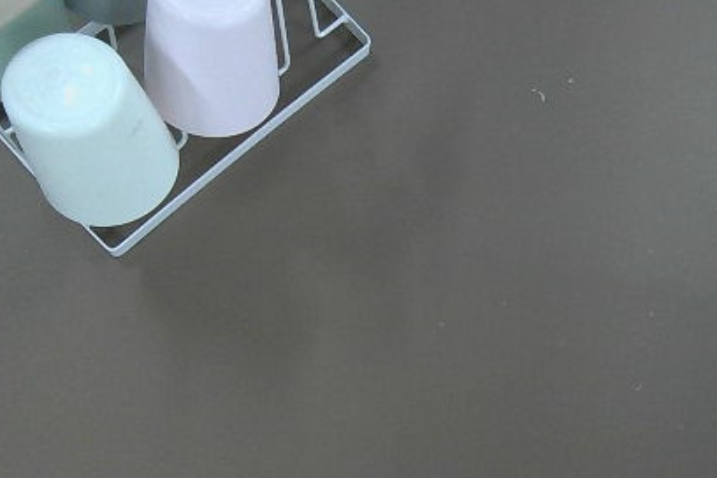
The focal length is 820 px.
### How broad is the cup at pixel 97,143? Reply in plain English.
Looks like 0.066 m.

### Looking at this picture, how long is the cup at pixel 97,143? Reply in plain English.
Around 0.103 m, longest side.

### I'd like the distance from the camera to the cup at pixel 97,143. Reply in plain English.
0.389 m, roughly.

